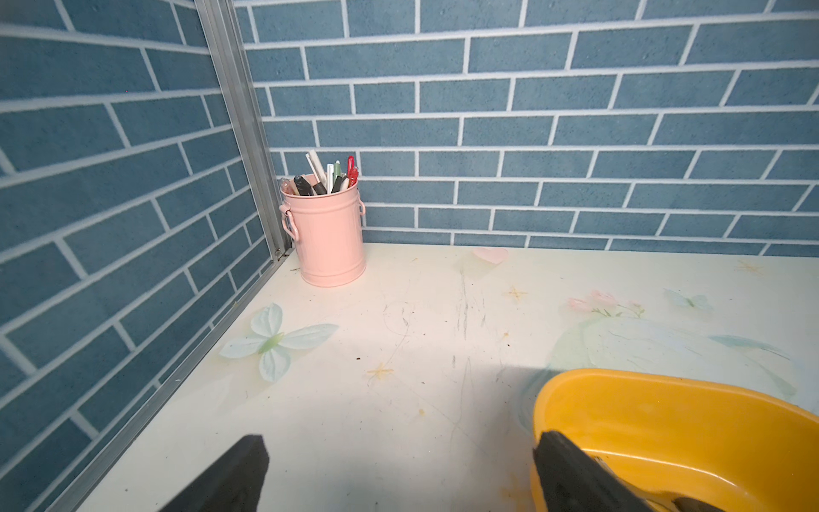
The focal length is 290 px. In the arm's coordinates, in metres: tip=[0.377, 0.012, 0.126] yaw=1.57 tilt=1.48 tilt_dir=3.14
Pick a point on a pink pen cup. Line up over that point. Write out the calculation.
Pink pen cup: pixel (320, 219)
Spot straight below the gripper: below the image
Gap right in the image ≈ -0.095 m
Gap up in the image ≈ 0.264 m
Image right, in the arm's axes = (cos(yaw), sin(yaw)) = (cos(1.57), sin(1.57)) = (0.001, 1.000)
Image up, in the arm's axes = (-sin(yaw), cos(yaw)) = (-1.000, 0.001)
Move = gap right × image right + gap up × image up = -0.095 × (0.001, 1.000) + 0.264 × (-1.000, 0.001) = (-0.264, -0.095) m
New position = tip + move = (0.377, 0.012) + (-0.264, -0.095) = (0.113, -0.083) m
Length of the move = √((-0.264)² + (-0.095)²) = 0.281 m
Lined up before moving (within 0.02 m)? 0.281 ≥ 0.02, so no
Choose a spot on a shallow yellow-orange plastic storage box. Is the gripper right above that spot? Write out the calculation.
Shallow yellow-orange plastic storage box: pixel (715, 443)
Spot straight below the gripper: below the image
Gap right in the image ≈ 0.198 m
Gap up in the image ≈ 0.045 m
Image right, in the arm's axes = (cos(yaw), sin(yaw)) = (cos(1.57), sin(1.57)) = (0.001, 1.000)
Image up, in the arm's axes = (-sin(yaw), cos(yaw)) = (-1.000, 0.001)
Move = gap right × image right + gap up × image up = 0.198 × (0.001, 1.000) + 0.045 × (-1.000, 0.001) = (-0.045, 0.198) m
New position = tip + move = (0.377, 0.012) + (-0.045, 0.198) = (0.332, 0.210) m
Length of the move = √((-0.045)² + 0.198²) = 0.203 m
Lined up (within 0.02 m)? 0.203 ≥ 0.02, so no
